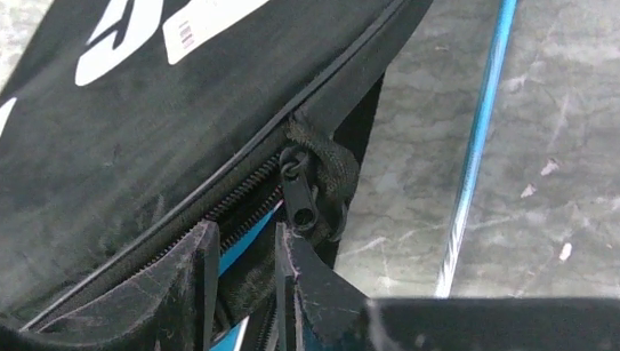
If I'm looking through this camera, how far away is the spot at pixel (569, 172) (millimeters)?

244 mm

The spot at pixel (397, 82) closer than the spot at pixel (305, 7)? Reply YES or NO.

NO

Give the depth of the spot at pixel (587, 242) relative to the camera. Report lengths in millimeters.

238 mm

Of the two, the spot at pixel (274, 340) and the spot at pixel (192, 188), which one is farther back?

the spot at pixel (274, 340)

